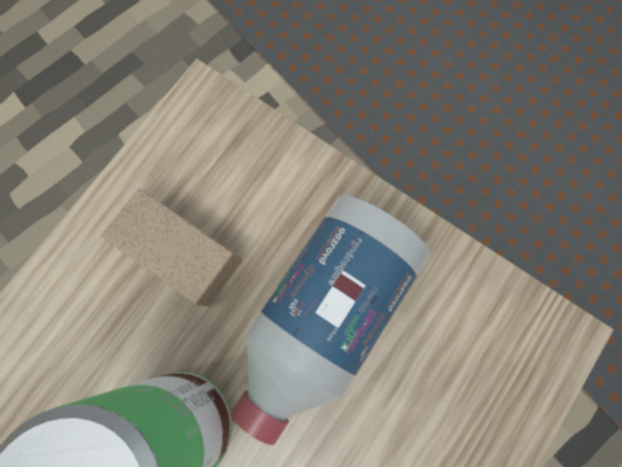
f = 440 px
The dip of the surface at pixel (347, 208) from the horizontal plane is 42°.
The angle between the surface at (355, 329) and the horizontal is 33°.
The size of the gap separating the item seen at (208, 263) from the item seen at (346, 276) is 34 mm.
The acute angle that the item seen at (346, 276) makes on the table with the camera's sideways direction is 56°.
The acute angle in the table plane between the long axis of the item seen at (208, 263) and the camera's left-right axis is 35°.
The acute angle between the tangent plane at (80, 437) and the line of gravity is 90°.
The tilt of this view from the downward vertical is 12°.
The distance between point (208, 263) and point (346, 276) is 89 mm.
